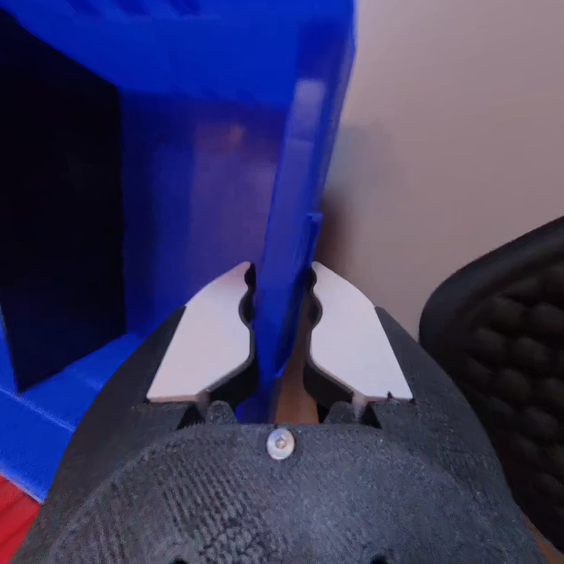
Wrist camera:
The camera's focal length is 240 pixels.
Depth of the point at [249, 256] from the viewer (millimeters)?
157
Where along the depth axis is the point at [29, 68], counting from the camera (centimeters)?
11.4
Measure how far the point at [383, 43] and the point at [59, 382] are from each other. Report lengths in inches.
10.6
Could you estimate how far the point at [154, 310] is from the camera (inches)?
7.6
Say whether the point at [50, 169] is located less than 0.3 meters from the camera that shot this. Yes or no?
Yes.
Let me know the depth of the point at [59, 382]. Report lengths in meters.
0.157
